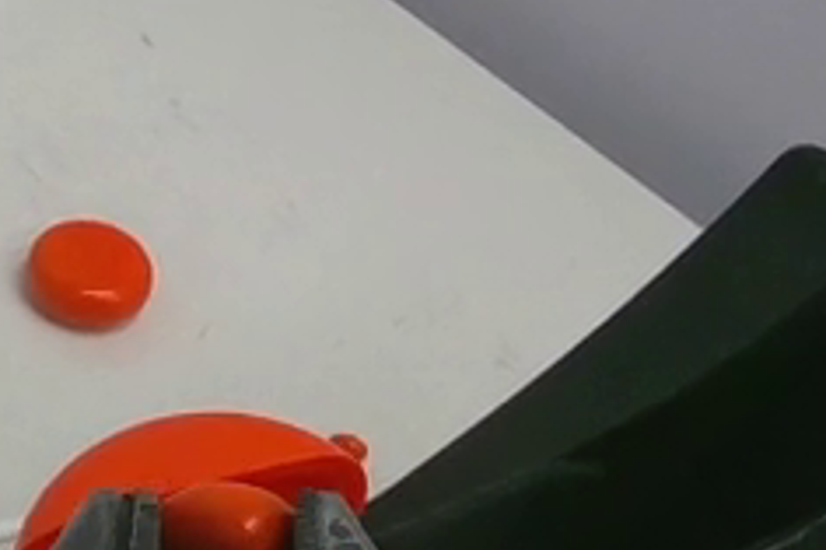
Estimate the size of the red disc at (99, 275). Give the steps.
Real size ~ 4.7 cm
Edge pixels: (29, 275), (152, 275)
Size in the image = 152 - 29 = 123 px
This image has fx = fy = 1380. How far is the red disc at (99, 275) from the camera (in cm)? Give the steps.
Distance from the camera = focal length * real size / size in the image = 1380 * 4.7 / 123 = 52.7 cm
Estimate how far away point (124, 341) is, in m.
0.532
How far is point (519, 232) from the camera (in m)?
0.652
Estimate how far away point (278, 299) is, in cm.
57.4
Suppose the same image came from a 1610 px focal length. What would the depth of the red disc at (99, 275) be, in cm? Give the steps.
Distance from the camera = focal length * real size / size in the image = 1610 * 4.7 / 123 = 61.5 cm
